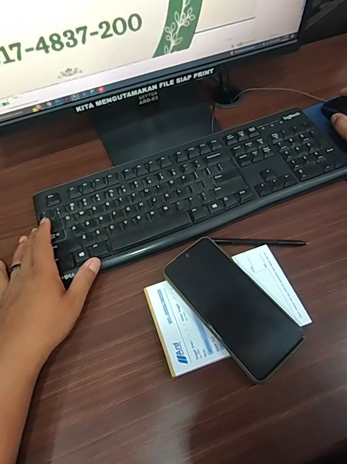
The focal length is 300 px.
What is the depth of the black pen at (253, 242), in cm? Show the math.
Edges: (214, 241), (307, 244)
Physical size across the line of sight ≈ 12.1 cm
Apparent size = sqrt((307 - 214)^2 + (244 - 241)^2) = 93 px
Distance = focal length * physical size / apparent size = 300 * 12.1 / 93 = 39.0 cm
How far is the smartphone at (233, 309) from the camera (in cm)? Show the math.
Edges: (177, 256), (282, 361)
Physical size across the line of sight ≈ 17.4 cm
Apparent size = sqrt((282 - 177)^2 + (361 - 256)^2) = 148 px
Distance = focal length * physical size / apparent size = 300 * 17.4 / 148 = 35.3 cm
